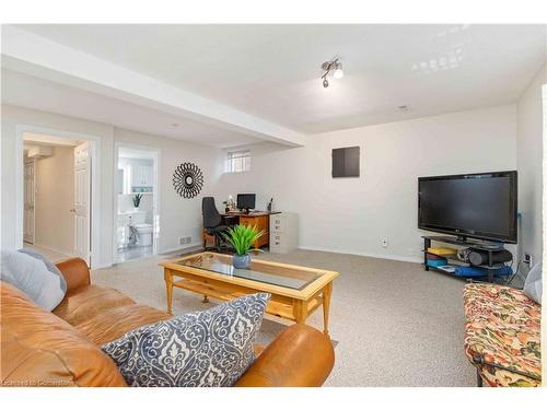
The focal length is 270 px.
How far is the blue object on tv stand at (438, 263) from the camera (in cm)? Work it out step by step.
Edges: (427, 263), (447, 262)
Real span ≈ 26.9 cm
Span in the image = √((447 − 427)² + (263 − 262)²) = 20 px
Depth = focal length × real span / span in the image = 270 × 26.9 / 20 = 363.1 cm
